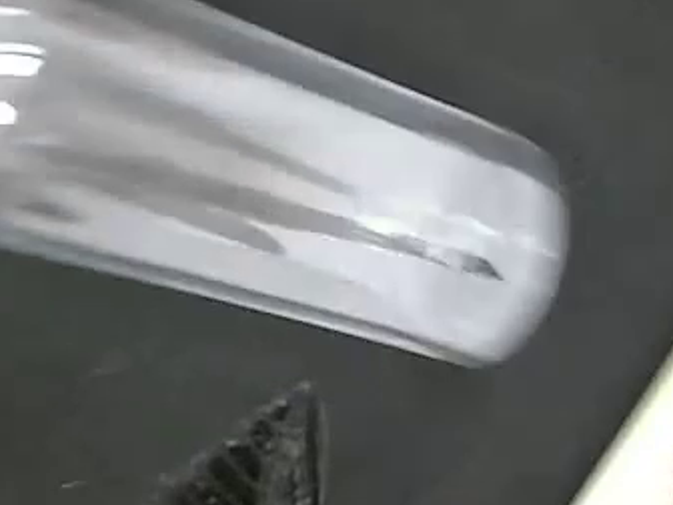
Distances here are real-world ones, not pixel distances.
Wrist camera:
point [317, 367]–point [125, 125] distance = 6cm
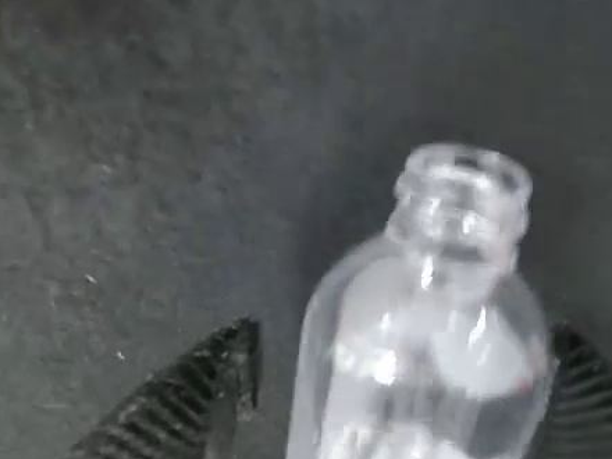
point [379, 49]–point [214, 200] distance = 4cm
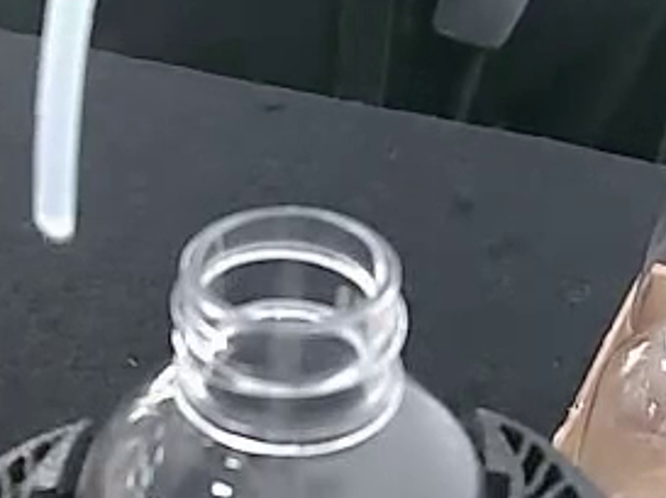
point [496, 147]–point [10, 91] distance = 18cm
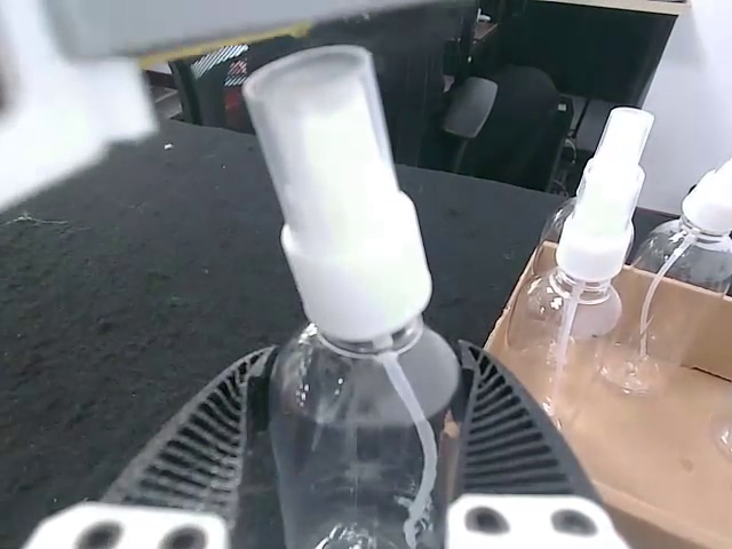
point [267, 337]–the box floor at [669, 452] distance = 21cm
